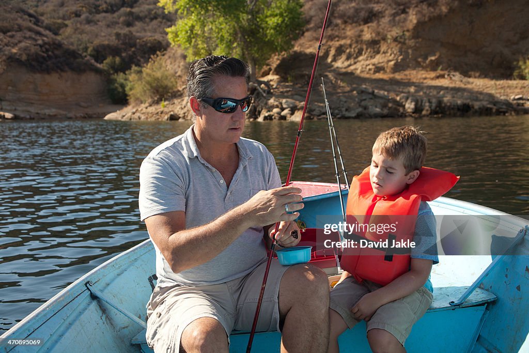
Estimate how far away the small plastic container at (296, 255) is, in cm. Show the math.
Opposite edges: (277, 258), (311, 253)
Real span ≈ 18.1 cm
Span in the image = √((311 - 277)² + (258 - 253)²) = 34 px
Focal length ≈ 480 px
Depth = focal length × real span / span in the image = 480 × 18.1 / 34 = 255.5 cm
